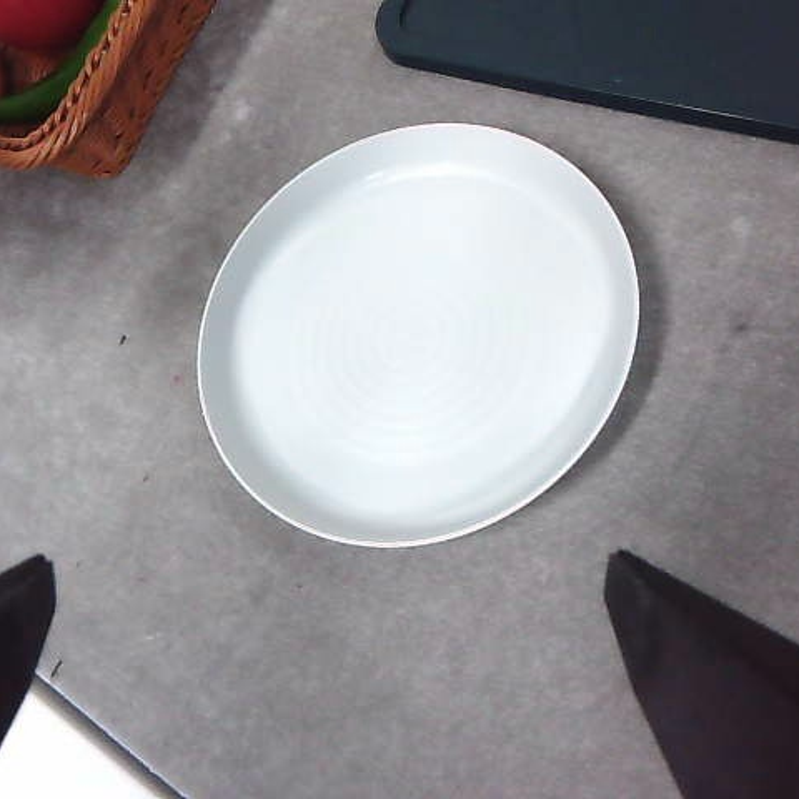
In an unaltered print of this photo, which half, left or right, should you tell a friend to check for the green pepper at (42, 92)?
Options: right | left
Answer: left
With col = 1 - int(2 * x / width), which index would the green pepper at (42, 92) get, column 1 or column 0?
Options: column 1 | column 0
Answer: column 1
